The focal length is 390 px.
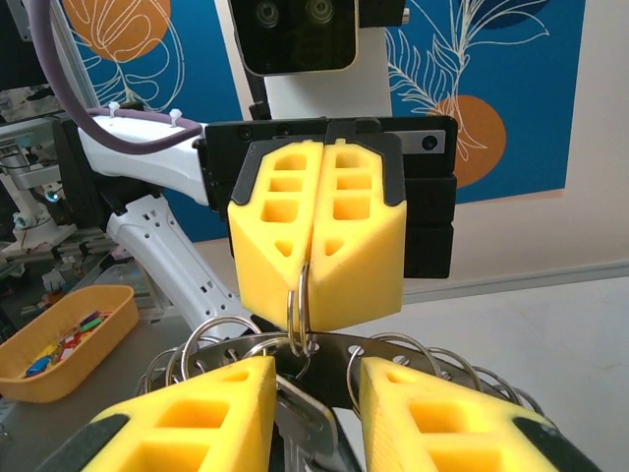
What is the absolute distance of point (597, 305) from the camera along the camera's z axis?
23.31 inches

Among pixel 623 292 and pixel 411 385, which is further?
pixel 623 292

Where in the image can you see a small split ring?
(301, 300)

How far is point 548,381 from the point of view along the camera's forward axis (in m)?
0.488

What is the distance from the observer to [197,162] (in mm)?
290

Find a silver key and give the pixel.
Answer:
(313, 422)

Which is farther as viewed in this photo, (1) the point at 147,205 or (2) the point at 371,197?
(1) the point at 147,205

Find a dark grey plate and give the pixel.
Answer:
[393,346]

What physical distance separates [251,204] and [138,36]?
24.53 inches

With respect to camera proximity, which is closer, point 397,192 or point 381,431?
point 381,431

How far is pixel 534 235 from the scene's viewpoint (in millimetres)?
728

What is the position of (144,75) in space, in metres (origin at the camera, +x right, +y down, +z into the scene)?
(-0.270, -0.259, 0.618)

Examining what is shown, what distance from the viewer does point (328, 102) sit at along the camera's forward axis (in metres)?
0.160

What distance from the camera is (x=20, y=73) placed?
692 millimetres

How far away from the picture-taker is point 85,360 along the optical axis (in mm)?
626

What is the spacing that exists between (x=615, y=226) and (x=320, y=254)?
84.4cm

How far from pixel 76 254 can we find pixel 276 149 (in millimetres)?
1227

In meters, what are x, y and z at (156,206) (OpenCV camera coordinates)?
(-0.180, -0.035, 0.444)

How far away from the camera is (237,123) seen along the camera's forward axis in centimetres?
15.2

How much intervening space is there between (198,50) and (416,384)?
2.119 ft

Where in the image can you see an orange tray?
[69, 340]
